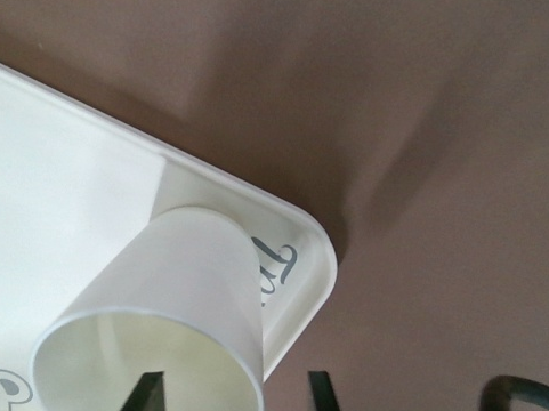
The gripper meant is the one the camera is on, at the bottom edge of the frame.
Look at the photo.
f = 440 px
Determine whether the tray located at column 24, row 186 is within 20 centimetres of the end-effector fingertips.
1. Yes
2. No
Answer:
1. Yes
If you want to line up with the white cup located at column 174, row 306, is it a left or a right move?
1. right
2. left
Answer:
2. left
